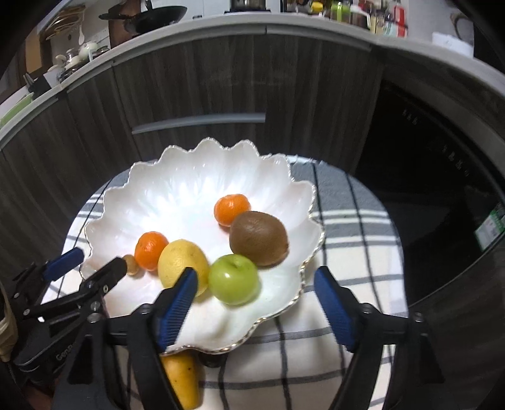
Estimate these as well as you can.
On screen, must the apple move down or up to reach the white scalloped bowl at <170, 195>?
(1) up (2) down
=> 1
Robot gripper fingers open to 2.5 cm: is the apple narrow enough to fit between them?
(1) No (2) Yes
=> 1
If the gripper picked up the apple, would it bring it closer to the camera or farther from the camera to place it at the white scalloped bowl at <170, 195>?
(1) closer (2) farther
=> 2
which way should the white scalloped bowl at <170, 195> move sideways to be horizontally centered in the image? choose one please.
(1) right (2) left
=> 1
